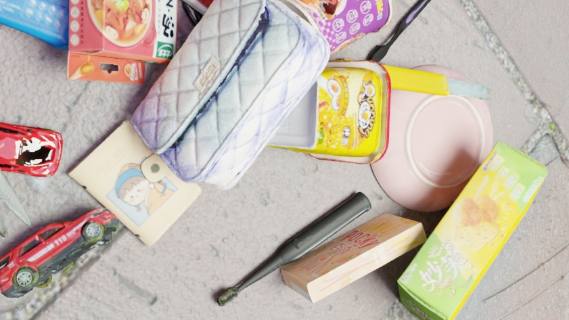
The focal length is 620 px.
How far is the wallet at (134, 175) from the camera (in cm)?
65.0
